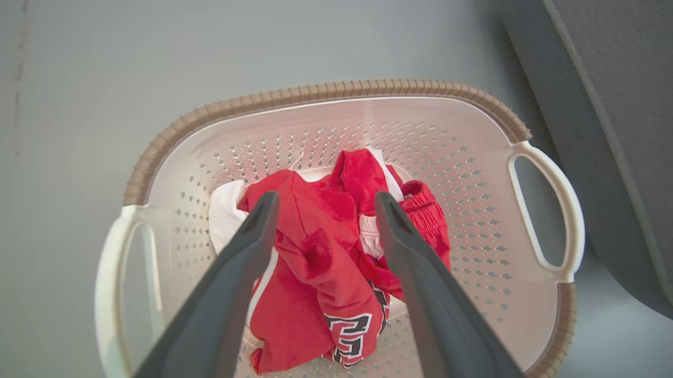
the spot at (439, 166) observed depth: 283 mm
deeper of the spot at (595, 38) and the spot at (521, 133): the spot at (595, 38)
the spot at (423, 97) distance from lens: 222 mm
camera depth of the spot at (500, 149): 218 mm
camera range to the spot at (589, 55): 291 mm
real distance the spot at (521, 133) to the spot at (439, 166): 92 mm
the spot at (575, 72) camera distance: 315 mm
